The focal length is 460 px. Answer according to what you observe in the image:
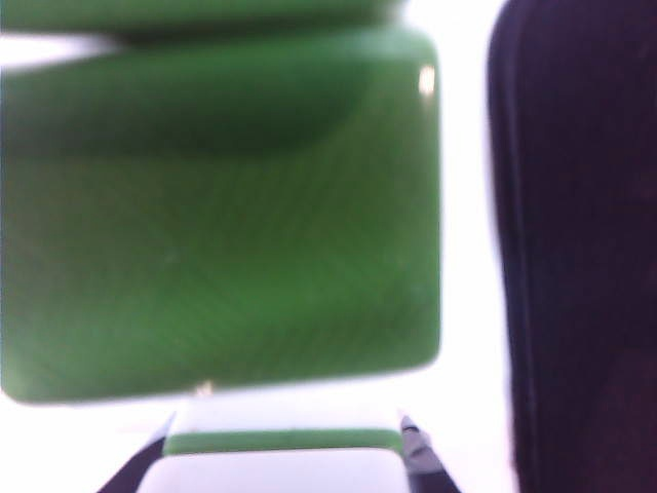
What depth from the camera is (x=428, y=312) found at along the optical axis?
0.099 meters

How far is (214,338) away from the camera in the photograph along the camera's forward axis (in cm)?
10.3

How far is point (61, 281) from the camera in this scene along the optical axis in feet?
0.320

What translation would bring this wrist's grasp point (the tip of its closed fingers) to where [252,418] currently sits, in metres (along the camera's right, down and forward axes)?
(-0.008, -0.003, 0.000)

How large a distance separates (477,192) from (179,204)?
0.057 m

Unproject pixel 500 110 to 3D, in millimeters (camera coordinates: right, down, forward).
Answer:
(27, -23, 77)

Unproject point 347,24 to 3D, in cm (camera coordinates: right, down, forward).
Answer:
(0.2, -3.6, 7.6)

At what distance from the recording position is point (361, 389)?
0.103 m

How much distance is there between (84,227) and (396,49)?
0.224 feet

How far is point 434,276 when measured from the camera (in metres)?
0.095

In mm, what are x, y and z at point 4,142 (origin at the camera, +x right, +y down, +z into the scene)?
(-61, -19, 86)

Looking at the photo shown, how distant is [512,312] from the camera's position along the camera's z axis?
93 mm

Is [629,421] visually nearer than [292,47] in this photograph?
No

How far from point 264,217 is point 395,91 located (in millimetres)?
34

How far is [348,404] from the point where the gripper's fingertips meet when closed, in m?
0.013

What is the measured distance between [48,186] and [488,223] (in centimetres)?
8.4

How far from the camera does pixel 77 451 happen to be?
0.389 ft

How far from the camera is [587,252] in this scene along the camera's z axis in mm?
86

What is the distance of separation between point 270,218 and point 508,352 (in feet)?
0.188

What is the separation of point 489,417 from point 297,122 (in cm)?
8.0

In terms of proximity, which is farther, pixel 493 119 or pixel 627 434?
pixel 627 434

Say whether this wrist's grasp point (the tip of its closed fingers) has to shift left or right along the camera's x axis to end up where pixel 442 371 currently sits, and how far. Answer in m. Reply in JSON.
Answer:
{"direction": "right", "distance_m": 0.033}

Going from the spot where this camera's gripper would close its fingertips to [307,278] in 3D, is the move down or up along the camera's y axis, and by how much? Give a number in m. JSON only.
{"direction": "up", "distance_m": 0.031}

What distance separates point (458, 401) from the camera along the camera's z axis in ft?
0.353
